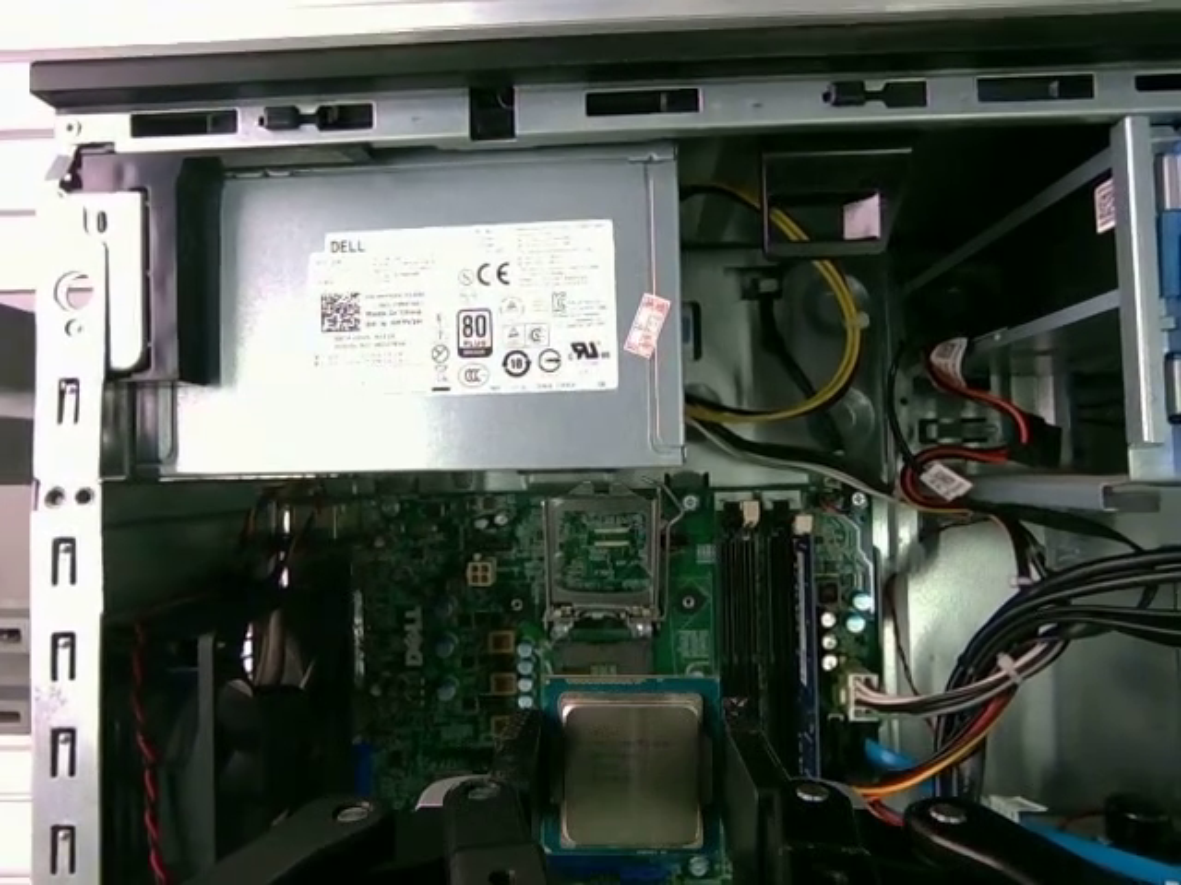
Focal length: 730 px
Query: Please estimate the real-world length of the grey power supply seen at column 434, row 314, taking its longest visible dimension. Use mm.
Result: 116
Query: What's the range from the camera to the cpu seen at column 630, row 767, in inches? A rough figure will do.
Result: 6
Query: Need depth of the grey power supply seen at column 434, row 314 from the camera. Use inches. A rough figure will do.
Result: 7
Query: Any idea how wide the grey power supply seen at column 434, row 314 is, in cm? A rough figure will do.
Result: 8
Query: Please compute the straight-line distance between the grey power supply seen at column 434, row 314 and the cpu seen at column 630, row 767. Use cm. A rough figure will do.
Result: 12
